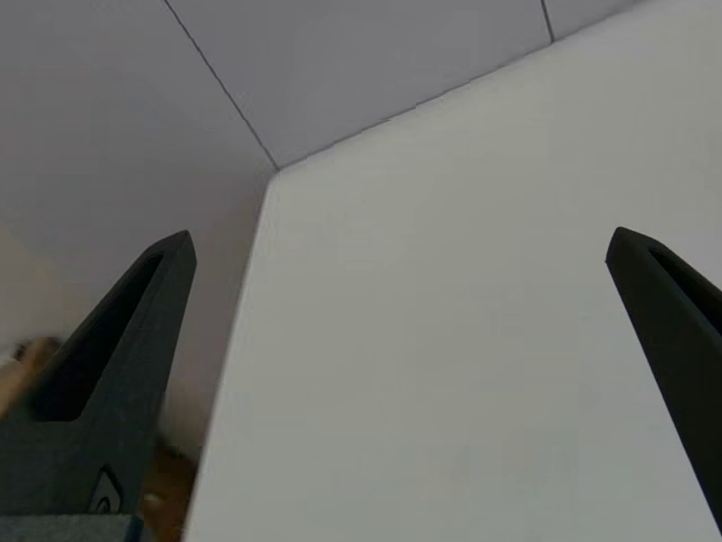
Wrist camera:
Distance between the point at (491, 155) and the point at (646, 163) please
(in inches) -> 6.0
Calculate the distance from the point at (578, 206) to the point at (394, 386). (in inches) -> 8.2
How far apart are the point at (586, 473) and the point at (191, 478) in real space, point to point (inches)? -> 47.2
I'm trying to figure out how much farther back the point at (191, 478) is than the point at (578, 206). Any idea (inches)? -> 33.7
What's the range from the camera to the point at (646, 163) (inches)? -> 17.3
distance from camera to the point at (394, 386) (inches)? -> 15.5
